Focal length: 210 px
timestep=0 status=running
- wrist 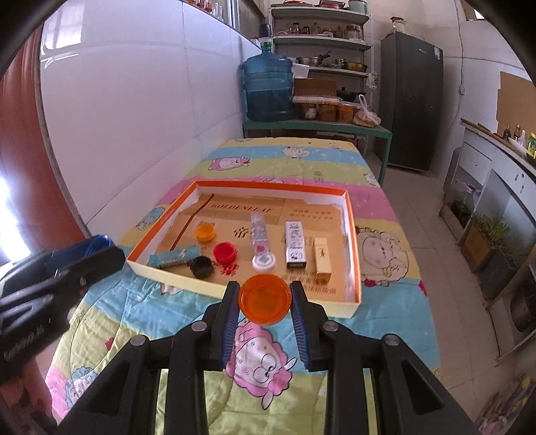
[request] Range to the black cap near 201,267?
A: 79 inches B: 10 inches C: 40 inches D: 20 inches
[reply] B
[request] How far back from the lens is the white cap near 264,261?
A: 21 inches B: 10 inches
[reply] B
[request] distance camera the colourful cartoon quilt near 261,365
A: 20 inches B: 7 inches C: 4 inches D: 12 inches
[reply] B
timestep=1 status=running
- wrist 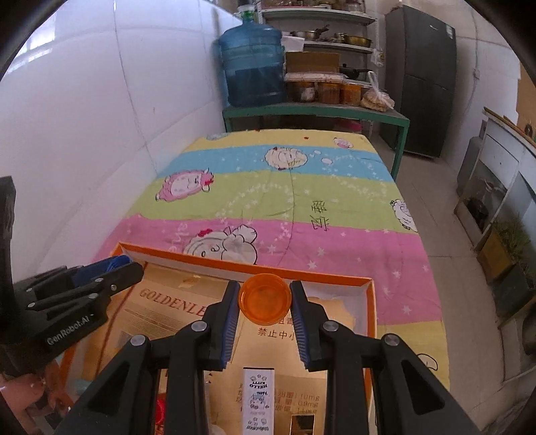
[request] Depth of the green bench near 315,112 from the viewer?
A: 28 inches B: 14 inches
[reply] A
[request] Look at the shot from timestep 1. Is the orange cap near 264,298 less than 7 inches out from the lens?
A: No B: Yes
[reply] B
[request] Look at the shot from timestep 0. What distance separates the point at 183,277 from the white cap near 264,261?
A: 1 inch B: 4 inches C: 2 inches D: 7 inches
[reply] B
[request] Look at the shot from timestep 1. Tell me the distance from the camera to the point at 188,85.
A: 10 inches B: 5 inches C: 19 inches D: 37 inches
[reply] C
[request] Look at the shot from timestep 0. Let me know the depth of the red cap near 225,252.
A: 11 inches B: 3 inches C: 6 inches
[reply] A
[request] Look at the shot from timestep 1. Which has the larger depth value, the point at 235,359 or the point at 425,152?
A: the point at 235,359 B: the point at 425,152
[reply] B
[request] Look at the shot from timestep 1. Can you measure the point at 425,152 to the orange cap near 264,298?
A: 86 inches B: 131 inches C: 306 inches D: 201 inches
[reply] A
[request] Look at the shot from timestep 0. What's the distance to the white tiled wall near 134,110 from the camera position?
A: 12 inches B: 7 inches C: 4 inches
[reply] A
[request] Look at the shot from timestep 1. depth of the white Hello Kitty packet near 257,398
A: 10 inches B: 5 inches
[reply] B
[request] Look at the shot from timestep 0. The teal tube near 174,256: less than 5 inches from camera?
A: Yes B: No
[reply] B
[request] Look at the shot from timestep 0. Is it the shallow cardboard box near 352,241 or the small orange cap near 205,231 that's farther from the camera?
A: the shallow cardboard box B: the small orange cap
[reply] B
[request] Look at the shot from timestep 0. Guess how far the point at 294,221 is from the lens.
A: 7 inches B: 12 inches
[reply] B
